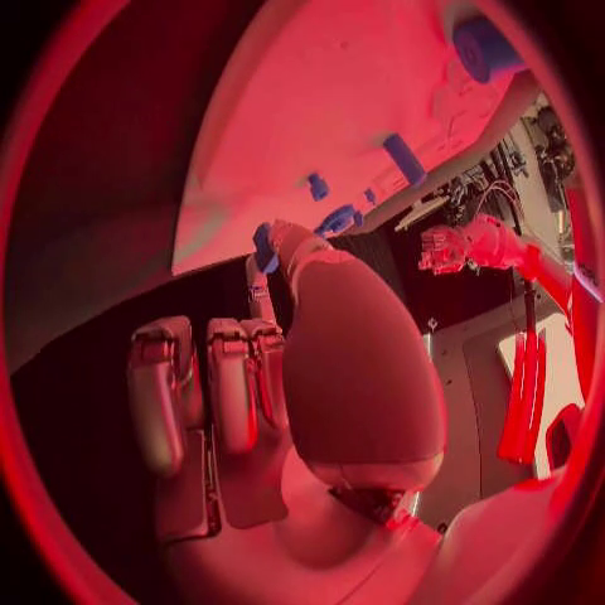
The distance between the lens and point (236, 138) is 5.5 cm.
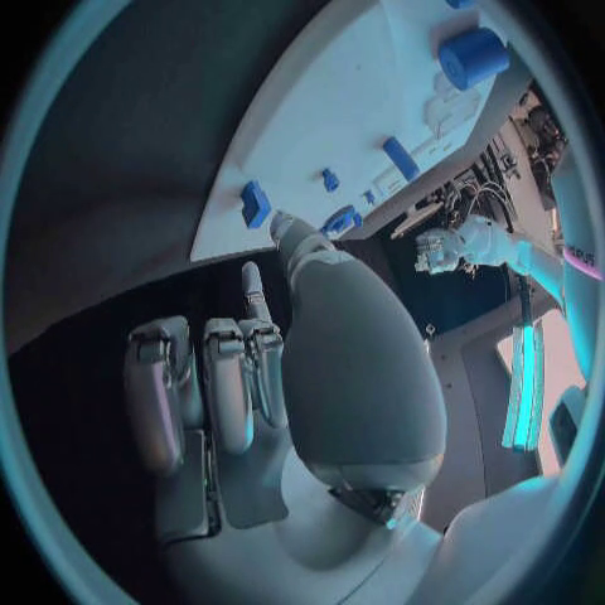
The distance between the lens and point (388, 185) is 24.6 cm.
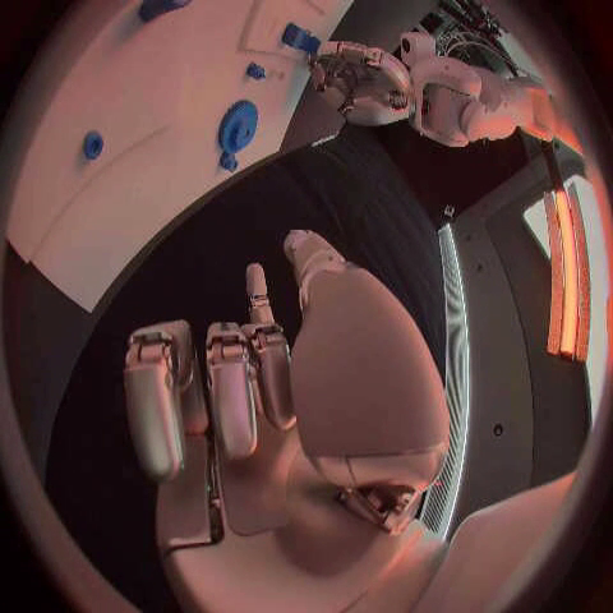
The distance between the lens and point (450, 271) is 149.8 cm.
